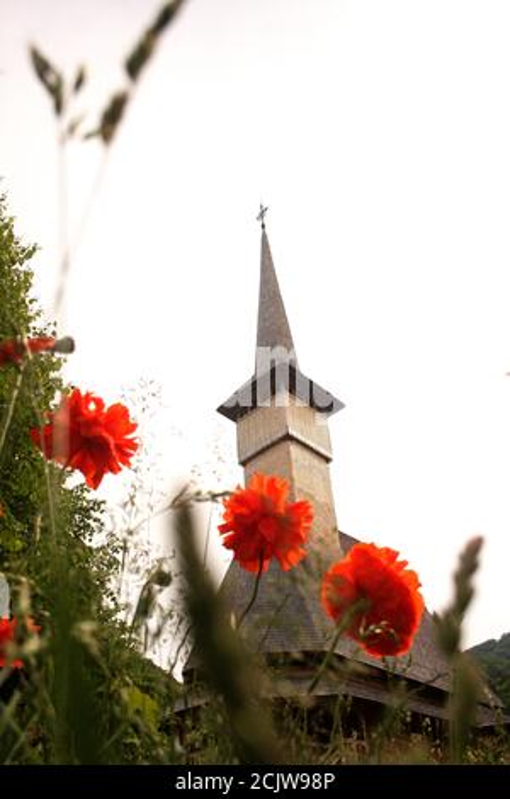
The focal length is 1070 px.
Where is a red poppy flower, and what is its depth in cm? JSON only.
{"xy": [378, 595], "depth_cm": 69.5}
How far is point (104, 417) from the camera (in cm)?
72.4
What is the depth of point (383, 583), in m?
0.695
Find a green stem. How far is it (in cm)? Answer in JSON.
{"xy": [335, 640], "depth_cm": 67.5}
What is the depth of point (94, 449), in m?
0.726
